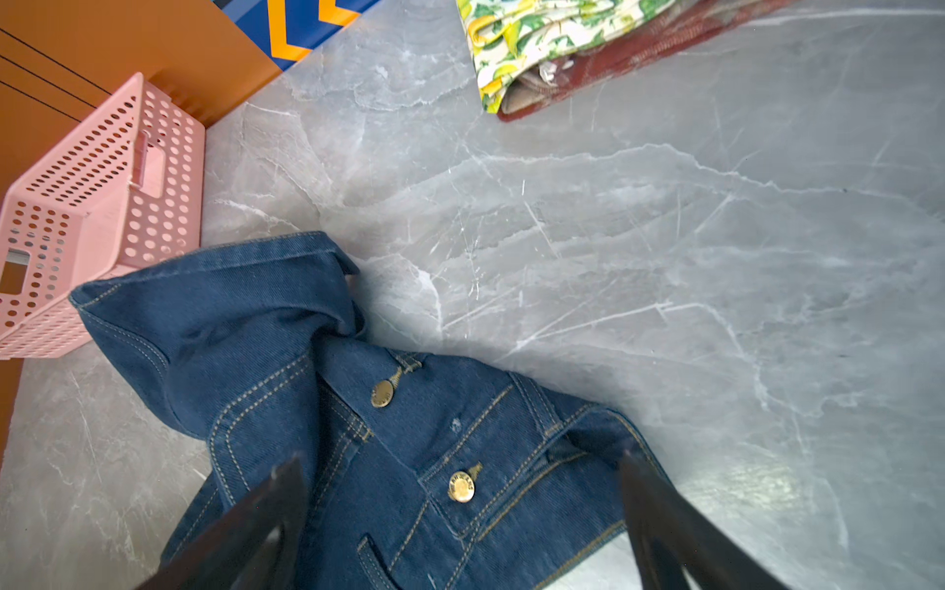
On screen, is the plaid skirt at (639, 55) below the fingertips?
nope

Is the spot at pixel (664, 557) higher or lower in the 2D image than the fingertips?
lower

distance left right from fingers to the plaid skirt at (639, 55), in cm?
13.2 cm to the right

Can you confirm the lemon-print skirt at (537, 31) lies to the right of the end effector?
yep

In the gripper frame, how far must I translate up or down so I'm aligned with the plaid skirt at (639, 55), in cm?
11.9 cm up

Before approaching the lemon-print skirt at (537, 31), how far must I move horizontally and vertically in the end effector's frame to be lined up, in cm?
5.3 cm to the right, 13.0 cm up

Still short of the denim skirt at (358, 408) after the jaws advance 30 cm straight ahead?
nope

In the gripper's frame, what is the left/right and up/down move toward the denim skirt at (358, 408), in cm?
7.2 cm to the left, 9.4 cm down

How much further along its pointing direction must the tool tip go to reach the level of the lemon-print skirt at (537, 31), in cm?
20.3 cm

